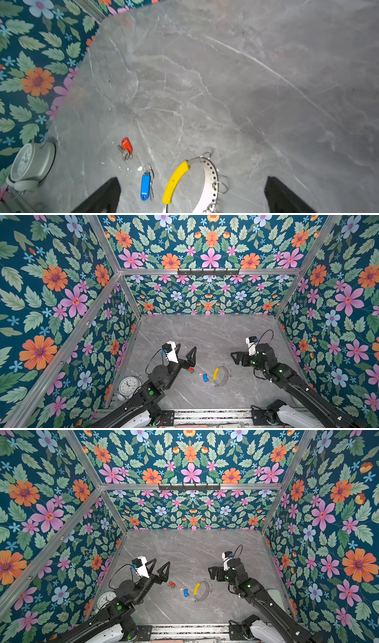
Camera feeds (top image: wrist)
How much lateral travel brings the tool tip in line with the red-tagged key near (x=126, y=143)? -> Approximately 15.9 cm to the left.
How far must you still advance to be level with the red-tagged key near (x=126, y=143)? -> 22.0 cm along the approach axis.
How much should the end effector move right or left, up or down, and forward or back to get to the blue-tagged key near (x=145, y=186)? -> 9.4 cm to the left, 19.5 cm down and 13.4 cm forward, gripper frame.
